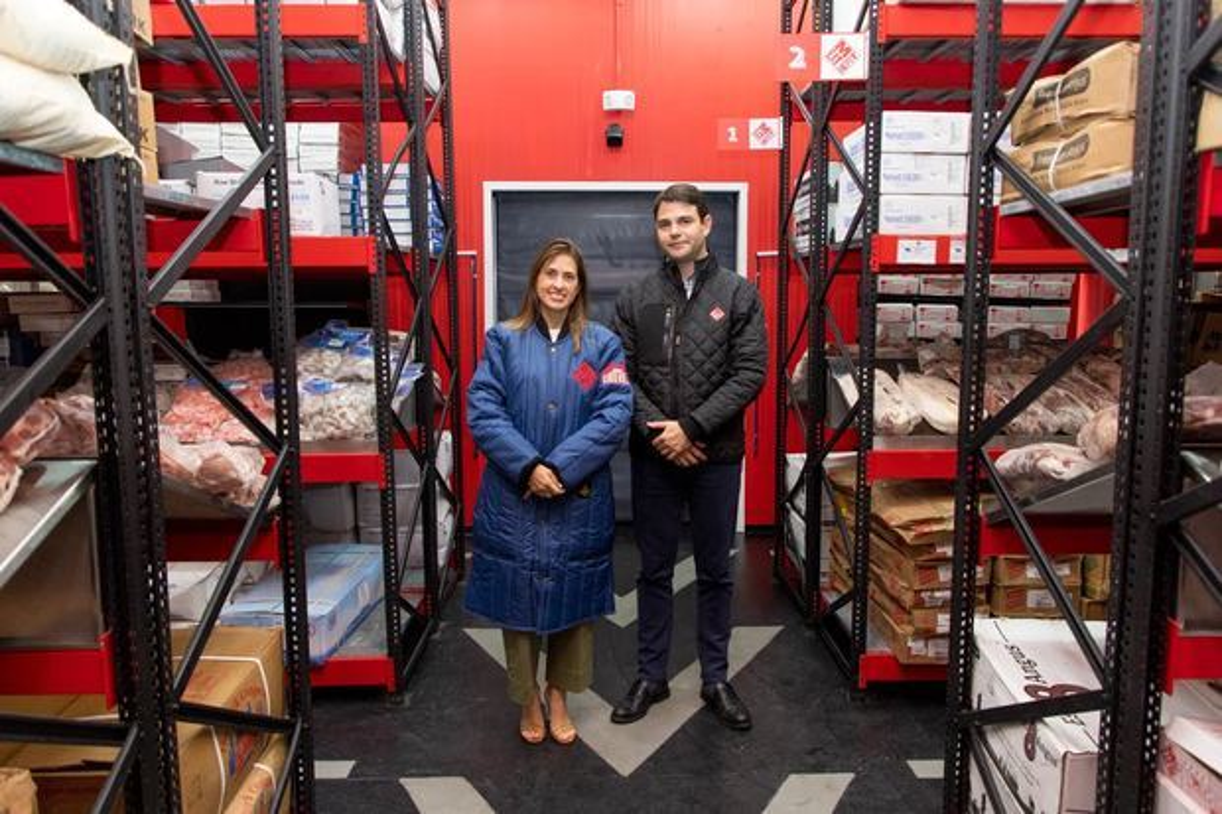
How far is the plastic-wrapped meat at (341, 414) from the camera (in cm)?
320.3
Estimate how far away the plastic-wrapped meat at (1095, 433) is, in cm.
188.3
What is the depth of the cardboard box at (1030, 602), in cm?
323.6
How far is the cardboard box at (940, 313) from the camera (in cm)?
443.8
